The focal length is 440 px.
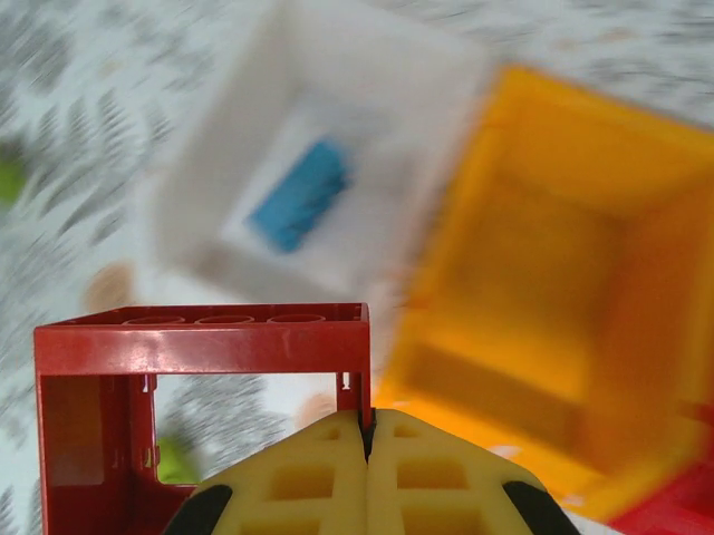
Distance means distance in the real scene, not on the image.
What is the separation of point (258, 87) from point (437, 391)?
192 millimetres

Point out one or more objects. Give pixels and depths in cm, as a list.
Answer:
- white bin [402,146]: 27.7 cm
- blue brick [299,207]: 23.2 cm

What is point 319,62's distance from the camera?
26.0 cm

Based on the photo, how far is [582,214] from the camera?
0.264m

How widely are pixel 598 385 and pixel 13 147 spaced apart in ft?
1.242

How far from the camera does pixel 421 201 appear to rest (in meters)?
0.187

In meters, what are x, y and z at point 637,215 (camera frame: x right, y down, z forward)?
(0.160, -0.030, 0.248)

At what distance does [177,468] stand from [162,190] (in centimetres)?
13.8

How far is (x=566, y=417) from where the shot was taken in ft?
0.777

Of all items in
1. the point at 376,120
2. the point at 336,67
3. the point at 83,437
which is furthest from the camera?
the point at 376,120

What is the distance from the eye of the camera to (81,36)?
0.298m

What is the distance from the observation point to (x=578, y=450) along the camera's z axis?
22.1cm

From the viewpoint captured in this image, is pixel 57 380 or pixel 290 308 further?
pixel 290 308

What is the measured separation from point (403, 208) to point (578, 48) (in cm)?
17.3

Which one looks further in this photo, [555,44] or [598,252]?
[555,44]

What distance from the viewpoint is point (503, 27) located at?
0.302 metres

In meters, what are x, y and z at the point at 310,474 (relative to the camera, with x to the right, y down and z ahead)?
(-0.008, 0.033, 0.070)

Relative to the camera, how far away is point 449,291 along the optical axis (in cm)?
25.3
